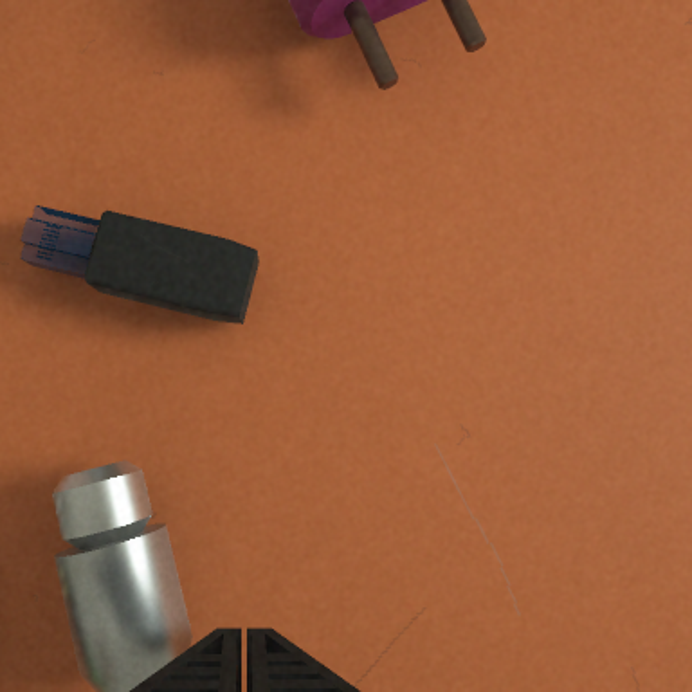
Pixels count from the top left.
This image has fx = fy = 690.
In camera terms, does the TCP go up or down to point at the plug seen at (145, 262)? -> up
the plug seen at (118, 579) less than 4.8 cm from the end effector fingertips -> yes
how far till the fingertips are even with the plug seen at (145, 262)
[centimeters] Leave out the unit. -> 1.7
Exercise: find the lateral displacement from the fingertips to the plug seen at (145, 262). [centimeters] Leave out the unit. Use signs: + is right. -> -2.0
do i go right to grab the spot at (9, 294)? -> no
